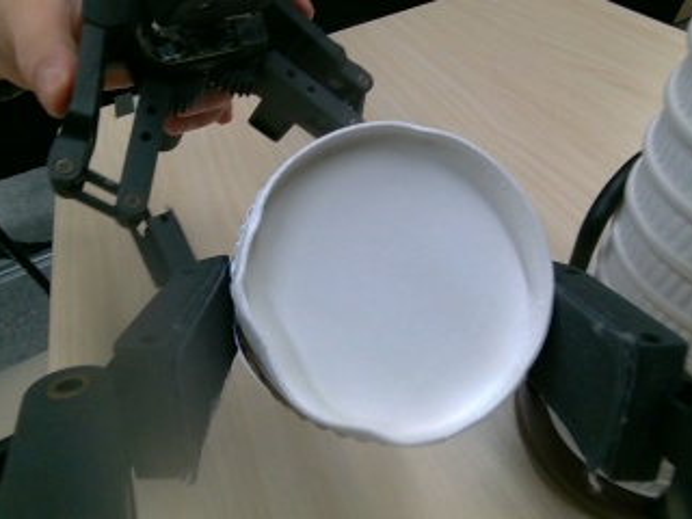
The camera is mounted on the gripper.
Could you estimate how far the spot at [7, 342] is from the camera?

The spot at [7, 342] sits about 112.8 centimeters away.

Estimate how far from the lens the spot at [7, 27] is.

About 16.9 centimeters from the camera.

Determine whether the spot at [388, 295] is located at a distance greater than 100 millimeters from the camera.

No.

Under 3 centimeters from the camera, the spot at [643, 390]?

No.

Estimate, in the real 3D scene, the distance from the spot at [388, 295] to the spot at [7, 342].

Roughly 135.9 centimeters.

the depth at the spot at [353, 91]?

Roughly 19.7 centimeters.

